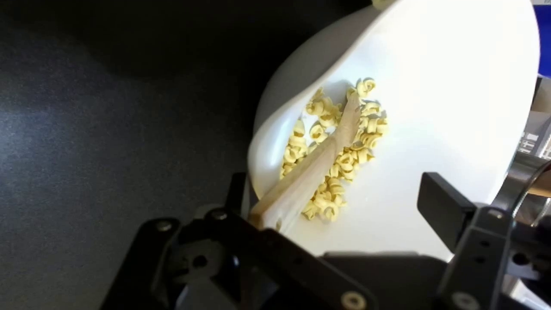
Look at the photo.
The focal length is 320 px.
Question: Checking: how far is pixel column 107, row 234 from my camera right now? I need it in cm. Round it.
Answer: 29 cm

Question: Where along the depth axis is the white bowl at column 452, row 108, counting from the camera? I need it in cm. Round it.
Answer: 35 cm

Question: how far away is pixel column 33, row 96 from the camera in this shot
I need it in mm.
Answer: 226 mm

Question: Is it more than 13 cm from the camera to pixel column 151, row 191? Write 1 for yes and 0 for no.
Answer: 1

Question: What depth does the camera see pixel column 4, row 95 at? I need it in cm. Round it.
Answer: 22 cm

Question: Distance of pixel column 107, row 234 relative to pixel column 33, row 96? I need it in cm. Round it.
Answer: 13 cm

